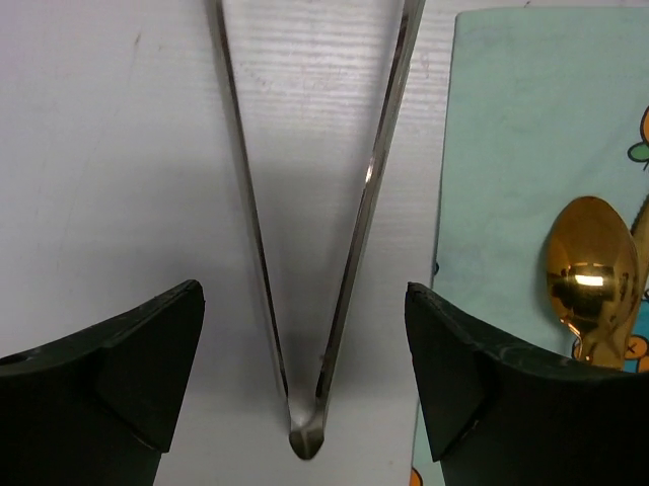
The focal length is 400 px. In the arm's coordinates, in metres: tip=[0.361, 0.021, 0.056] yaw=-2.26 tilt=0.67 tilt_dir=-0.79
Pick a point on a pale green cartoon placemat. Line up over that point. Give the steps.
Pale green cartoon placemat: pixel (549, 96)
Where the gripper would land: (298, 262)
Offset right in the image: about 0.112 m
Offset up in the image: about 0.077 m
Image right, in the arm's axes = (cos(yaw), sin(yaw)) = (cos(-2.26), sin(-2.26)) = (-0.636, -0.772)
Image up, in the arm's axes = (-sin(yaw), cos(yaw)) = (0.772, -0.636)
Move = offset right * image right + offset up * image up = 0.112 * (-0.636, -0.772) + 0.077 * (0.772, -0.636) = (-0.012, -0.135) m
Target = tip + move = (0.361, 0.021) + (-0.012, -0.135) = (0.349, -0.114) m
Length of the move = sqrt((-0.012)^2 + (-0.135)^2) = 0.136 m
Lined up before moving (within 0.02 m)? 0.136 >= 0.02, so no
